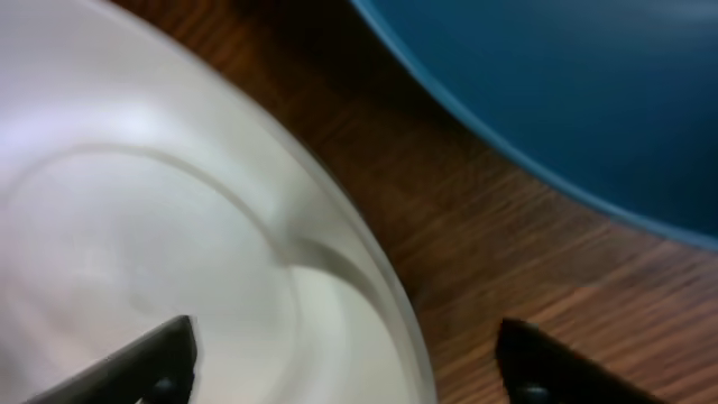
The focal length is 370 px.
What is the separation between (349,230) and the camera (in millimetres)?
117

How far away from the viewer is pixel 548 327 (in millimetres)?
121

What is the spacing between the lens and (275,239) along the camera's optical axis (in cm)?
12.0

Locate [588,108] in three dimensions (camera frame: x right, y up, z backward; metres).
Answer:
(0.060, 0.024, -0.094)

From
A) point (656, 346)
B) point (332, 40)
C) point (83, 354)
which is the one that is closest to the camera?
point (332, 40)

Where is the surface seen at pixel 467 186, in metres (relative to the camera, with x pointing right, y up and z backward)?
(0.033, 0.004, -0.108)

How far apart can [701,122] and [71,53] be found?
0.573ft

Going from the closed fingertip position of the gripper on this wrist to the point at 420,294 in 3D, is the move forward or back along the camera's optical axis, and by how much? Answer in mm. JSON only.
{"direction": "forward", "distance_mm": 27}

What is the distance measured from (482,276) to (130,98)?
0.12m

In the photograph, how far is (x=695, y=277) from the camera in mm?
111

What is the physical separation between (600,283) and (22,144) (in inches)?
7.54

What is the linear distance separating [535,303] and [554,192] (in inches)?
1.52

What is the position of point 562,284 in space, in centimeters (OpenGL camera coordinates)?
(6.6, -2.7, -11.6)

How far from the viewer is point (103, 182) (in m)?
0.12

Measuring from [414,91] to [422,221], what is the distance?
3.9cm

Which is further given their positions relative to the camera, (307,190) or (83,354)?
(83,354)

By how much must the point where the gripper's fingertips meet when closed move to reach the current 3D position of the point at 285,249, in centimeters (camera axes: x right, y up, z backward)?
(-2.3, 1.9, -2.6)

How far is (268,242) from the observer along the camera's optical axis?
0.397 feet

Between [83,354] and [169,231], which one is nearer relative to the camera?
[169,231]

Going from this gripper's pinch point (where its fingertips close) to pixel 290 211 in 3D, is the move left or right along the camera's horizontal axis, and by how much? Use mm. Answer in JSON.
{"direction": "left", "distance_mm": 21}

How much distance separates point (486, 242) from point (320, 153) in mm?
58

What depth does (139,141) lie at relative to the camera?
0.372 feet

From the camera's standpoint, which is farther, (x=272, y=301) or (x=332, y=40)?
(x=272, y=301)

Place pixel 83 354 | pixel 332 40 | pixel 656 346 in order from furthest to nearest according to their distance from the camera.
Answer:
pixel 83 354 > pixel 656 346 > pixel 332 40

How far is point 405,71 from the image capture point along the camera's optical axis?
0.10 m

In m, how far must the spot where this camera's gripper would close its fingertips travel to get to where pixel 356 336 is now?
0.04

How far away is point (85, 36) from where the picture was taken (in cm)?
10.4
